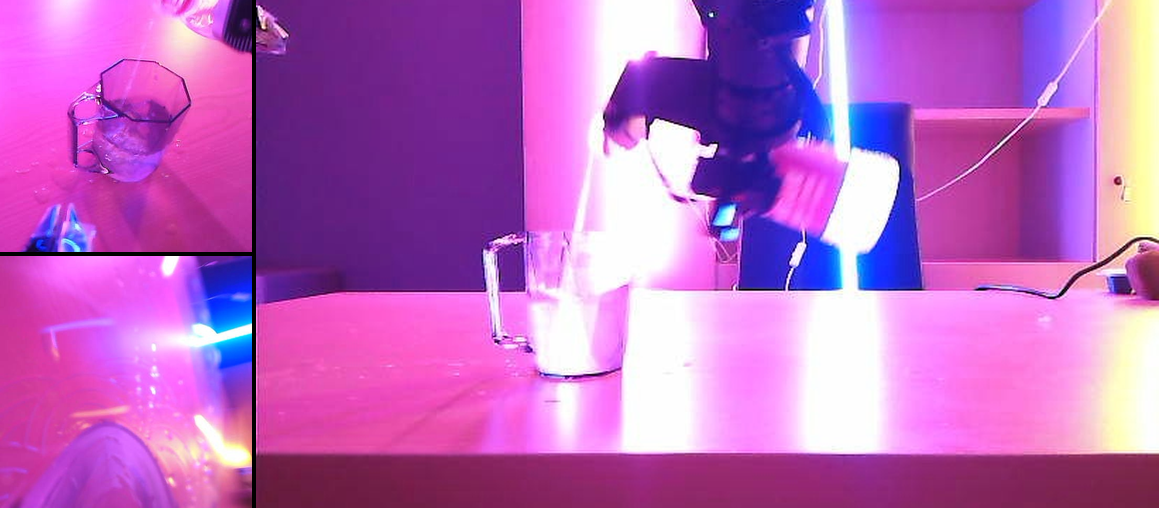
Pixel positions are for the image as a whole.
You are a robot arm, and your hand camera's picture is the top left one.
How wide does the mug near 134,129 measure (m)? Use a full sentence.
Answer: In reality, the mug near 134,129 is 0.086 m wide.
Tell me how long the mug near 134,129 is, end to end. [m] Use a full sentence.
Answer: In real life, the mug near 134,129 is about 0.121 m long.
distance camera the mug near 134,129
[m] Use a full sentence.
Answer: The z-distance from the camera to the mug near 134,129 is 0.284 m.
